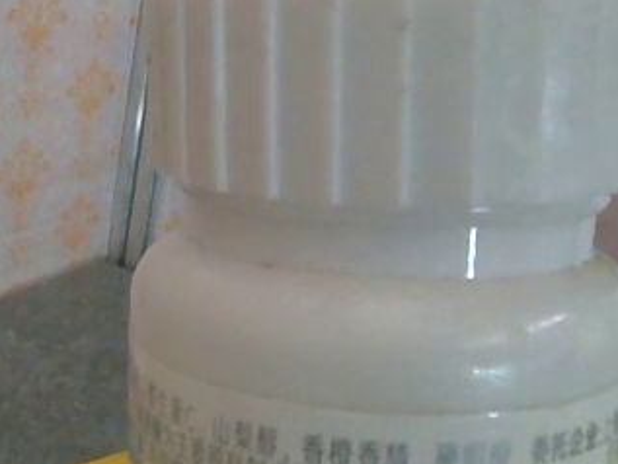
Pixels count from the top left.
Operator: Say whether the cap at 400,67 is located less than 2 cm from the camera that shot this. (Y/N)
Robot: N.
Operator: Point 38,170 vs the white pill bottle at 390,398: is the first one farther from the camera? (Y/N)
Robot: Y.
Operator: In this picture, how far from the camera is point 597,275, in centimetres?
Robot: ~6.5 cm.
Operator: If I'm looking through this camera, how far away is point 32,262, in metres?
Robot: ~0.669 m.
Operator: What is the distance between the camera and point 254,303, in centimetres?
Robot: ~6.0 cm.
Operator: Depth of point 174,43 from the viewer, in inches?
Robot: ~2.5 in.
